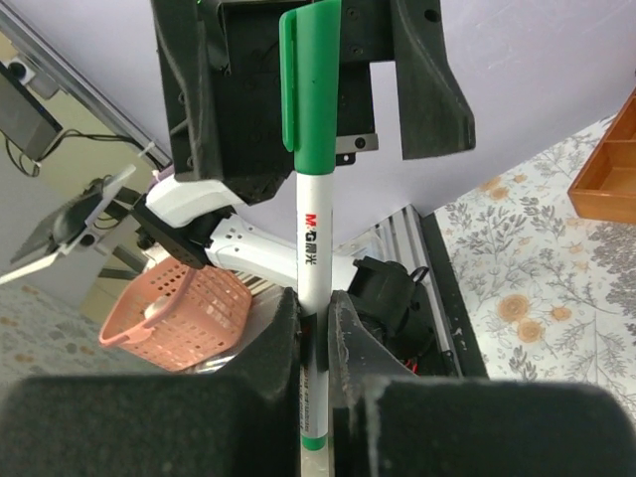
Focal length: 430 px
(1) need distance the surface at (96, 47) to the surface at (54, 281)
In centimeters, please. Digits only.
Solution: 199.7
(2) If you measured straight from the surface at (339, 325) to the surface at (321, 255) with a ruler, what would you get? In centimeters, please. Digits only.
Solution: 2.5
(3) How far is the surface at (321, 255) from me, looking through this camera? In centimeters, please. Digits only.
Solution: 12.4
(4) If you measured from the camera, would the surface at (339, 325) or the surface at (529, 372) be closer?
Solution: surface at (339, 325)
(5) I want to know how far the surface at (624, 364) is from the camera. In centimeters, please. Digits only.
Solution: 40.7
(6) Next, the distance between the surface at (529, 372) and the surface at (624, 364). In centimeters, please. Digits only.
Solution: 8.9
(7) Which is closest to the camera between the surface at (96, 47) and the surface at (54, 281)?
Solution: surface at (96, 47)
